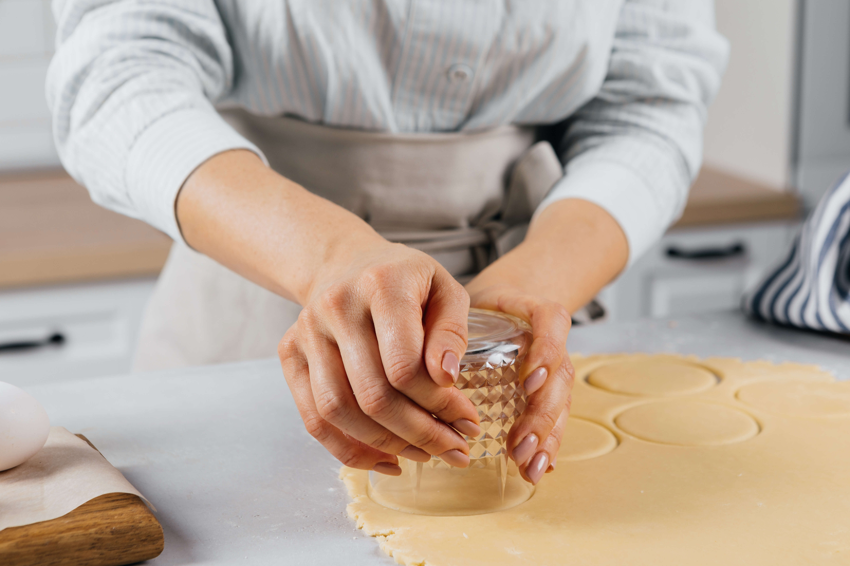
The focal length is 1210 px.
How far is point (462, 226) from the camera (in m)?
0.812
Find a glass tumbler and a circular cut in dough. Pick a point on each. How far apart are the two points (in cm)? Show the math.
Glass tumbler: at (485, 448), depth: about 54.5 cm
Circular cut in dough: at (688, 422), depth: about 63.6 cm
Offset in the image plane: about 11.1 cm
Depth offset = 63.6 - 54.5 = 9.1 cm
Straight-line distance = sqrt(offset in the image plane^2 + depth offset^2) = sqrt(11.1^2 + 9.1^2) = 14.4 cm
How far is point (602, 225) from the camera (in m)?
0.734
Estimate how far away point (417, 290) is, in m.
0.509
